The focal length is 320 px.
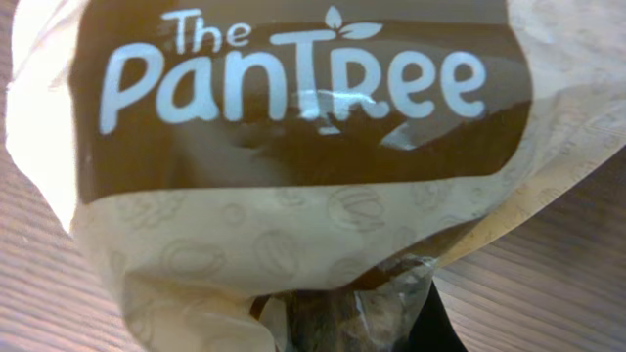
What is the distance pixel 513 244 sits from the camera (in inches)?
3.79

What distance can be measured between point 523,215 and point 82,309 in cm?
16.3

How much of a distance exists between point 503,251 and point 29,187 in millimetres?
157

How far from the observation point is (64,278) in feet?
0.40

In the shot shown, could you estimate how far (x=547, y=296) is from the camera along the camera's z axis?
0.10 meters

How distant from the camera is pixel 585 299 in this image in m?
0.10

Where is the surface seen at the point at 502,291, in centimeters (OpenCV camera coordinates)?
(6.1, 3.8, 10.3)

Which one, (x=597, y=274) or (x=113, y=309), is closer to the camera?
(x=597, y=274)

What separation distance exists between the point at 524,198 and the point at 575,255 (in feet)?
0.09

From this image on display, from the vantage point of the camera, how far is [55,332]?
5.24 inches

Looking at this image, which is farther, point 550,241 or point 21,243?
point 21,243

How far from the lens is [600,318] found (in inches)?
4.04

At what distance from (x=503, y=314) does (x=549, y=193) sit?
46 millimetres

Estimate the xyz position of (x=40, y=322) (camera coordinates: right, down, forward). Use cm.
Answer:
(-11.5, 6.1, 13.2)

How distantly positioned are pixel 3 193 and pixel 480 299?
0.17m

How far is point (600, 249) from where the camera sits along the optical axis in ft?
0.31

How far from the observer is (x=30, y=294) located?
12.7cm

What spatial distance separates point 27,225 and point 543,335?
0.19 metres

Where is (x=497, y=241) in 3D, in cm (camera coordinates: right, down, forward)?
(5.6, 2.0, 9.6)

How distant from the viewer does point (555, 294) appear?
0.10 meters
